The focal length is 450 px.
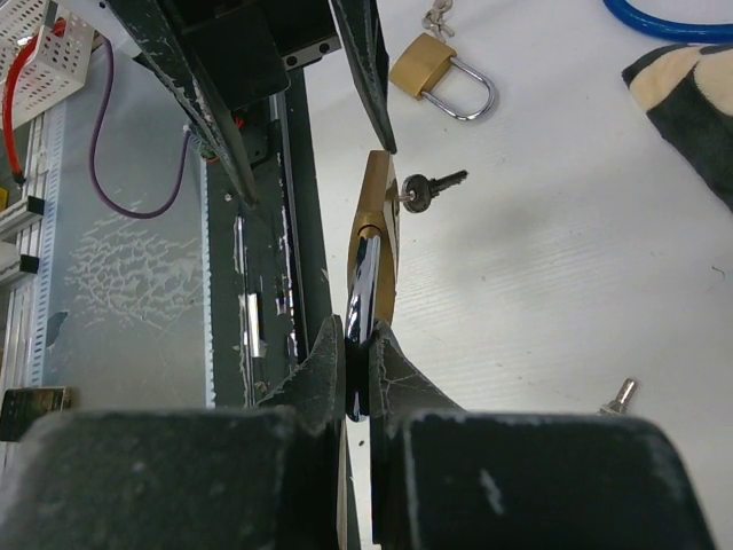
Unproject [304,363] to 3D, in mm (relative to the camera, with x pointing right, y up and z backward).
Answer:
(-14, -20, -101)

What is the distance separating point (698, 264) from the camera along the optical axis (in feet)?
1.004

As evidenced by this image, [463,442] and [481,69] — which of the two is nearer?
[463,442]

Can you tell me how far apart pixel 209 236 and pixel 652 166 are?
45.9 centimetres

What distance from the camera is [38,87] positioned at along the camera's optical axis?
2.541ft

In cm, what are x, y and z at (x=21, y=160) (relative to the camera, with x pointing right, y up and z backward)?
(-66.4, 22.2, -85.1)

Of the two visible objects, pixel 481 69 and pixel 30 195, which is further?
pixel 30 195

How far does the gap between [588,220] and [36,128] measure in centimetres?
97.6

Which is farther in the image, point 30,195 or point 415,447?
point 30,195

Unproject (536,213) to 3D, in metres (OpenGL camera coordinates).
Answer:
(0.140, 0.052, -0.366)

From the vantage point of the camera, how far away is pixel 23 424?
63.2 centimetres

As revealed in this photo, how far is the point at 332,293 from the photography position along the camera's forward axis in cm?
44.6

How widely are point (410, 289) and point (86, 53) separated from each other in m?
0.776

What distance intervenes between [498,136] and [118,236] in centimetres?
53.6

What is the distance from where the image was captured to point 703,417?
0.942 ft

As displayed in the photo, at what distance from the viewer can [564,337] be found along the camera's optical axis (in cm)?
33.7

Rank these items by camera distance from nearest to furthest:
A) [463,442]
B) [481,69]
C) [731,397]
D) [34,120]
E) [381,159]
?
[463,442], [381,159], [731,397], [481,69], [34,120]

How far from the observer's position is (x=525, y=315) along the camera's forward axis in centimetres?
35.4

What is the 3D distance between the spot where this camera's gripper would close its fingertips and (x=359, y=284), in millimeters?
26

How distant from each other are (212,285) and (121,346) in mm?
172

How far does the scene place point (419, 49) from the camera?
43.7cm

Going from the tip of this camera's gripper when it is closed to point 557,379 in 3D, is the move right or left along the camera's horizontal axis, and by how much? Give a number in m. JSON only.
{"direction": "right", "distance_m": 0.145}

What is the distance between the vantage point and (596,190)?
0.348 meters

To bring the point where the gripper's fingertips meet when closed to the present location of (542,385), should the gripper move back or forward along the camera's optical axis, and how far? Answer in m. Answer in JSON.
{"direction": "forward", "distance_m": 0.188}

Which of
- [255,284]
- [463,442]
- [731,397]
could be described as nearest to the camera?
[463,442]

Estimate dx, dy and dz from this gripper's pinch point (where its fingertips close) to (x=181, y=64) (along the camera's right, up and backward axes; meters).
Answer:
(-0.080, 0.110, -0.046)

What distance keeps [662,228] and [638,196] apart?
30 mm
